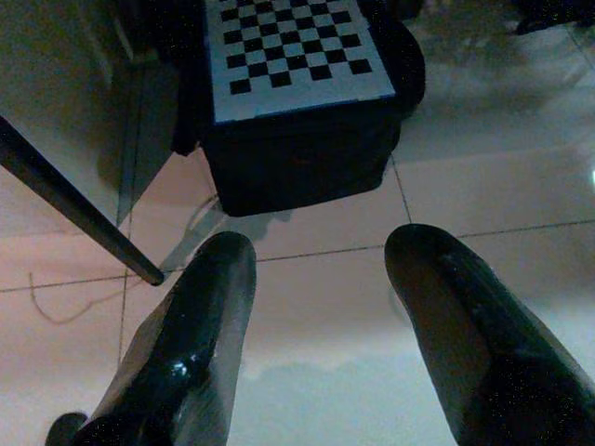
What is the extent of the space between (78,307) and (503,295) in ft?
2.566

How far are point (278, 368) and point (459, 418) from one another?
0.621 metres

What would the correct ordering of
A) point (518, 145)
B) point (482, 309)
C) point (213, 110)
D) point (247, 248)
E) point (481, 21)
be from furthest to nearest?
point (481, 21)
point (518, 145)
point (213, 110)
point (247, 248)
point (482, 309)

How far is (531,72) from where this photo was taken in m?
0.914

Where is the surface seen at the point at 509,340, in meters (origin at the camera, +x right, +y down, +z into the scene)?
(0.034, 0.020, 0.059)

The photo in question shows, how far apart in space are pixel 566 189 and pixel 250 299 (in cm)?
92.1

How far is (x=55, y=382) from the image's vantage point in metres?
0.638

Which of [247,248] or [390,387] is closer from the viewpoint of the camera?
[247,248]

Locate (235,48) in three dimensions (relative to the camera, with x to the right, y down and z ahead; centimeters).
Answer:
(-10.5, -28.7, 64.1)

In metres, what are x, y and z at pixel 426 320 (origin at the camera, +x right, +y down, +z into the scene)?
(0.029, 0.023, 0.084)

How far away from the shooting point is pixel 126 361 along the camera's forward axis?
2.37 inches

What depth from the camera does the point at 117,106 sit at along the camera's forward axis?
83.9 cm

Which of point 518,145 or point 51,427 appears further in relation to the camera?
point 518,145

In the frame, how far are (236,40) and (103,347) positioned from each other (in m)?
0.588

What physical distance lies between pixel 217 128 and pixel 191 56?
167 millimetres

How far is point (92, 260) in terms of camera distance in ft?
2.400

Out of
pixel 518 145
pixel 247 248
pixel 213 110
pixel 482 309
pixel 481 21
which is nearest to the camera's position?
pixel 482 309

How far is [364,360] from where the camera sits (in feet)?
2.137

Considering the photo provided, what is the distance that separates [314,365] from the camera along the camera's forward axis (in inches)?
25.54

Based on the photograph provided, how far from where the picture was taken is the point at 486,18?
3.295ft

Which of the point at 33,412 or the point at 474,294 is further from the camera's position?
the point at 33,412

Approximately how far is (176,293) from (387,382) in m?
0.649

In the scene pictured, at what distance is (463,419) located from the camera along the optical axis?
0.229 ft
